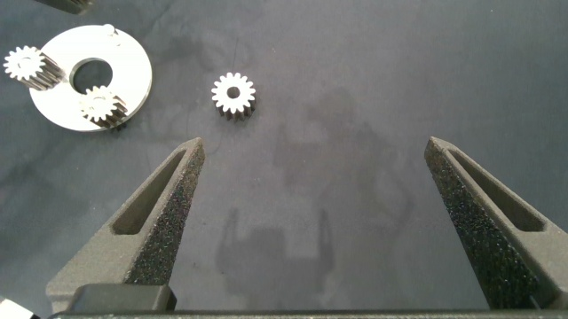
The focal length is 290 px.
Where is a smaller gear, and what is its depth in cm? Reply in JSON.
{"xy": [103, 107], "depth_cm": 31.4}
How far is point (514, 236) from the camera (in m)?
0.075
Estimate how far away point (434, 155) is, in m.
0.118
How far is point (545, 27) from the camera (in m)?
0.424
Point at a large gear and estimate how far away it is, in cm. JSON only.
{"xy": [233, 91], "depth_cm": 34.8}
